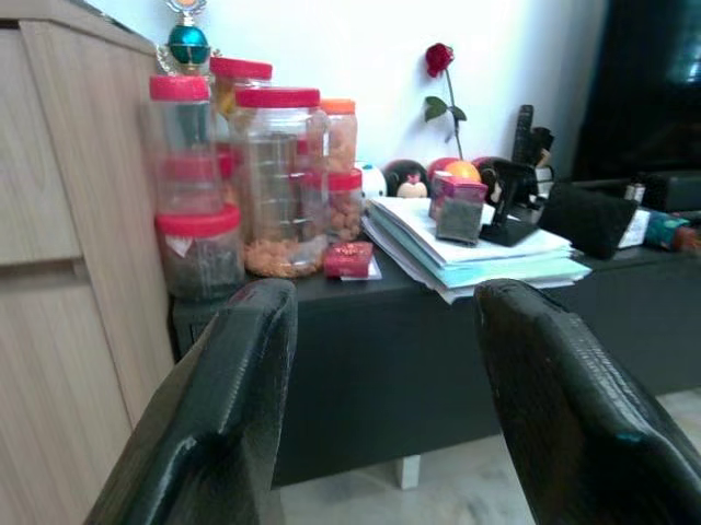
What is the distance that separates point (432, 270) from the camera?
625 mm

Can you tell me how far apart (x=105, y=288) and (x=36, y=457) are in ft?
0.58

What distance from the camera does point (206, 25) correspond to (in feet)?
2.69

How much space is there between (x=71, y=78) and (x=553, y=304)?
1.164 feet

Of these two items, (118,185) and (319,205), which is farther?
(319,205)

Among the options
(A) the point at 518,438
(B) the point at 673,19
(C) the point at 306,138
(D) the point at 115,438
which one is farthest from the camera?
(B) the point at 673,19

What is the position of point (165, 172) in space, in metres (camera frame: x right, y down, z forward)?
(-0.237, -0.108, 0.553)

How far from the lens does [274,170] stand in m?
0.62

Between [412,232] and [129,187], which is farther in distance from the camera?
[412,232]

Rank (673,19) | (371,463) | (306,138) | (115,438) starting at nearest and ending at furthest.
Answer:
(115,438)
(306,138)
(371,463)
(673,19)

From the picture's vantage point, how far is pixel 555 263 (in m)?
0.66

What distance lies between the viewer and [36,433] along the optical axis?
1.227 feet

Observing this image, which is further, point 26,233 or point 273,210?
point 273,210

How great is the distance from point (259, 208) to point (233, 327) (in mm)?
593

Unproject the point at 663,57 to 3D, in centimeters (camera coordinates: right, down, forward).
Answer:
(63.5, -41.2, 90.4)

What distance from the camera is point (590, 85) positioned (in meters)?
0.91

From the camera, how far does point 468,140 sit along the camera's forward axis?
3.429 ft

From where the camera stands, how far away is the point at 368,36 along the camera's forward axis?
907 millimetres

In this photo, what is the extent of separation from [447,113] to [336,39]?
0.970ft

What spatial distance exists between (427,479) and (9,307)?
893 millimetres

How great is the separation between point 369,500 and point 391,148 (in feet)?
2.52

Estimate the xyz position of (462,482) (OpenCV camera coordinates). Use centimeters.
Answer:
(23.9, 49.7, 96.6)

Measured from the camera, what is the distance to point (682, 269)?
0.80 metres
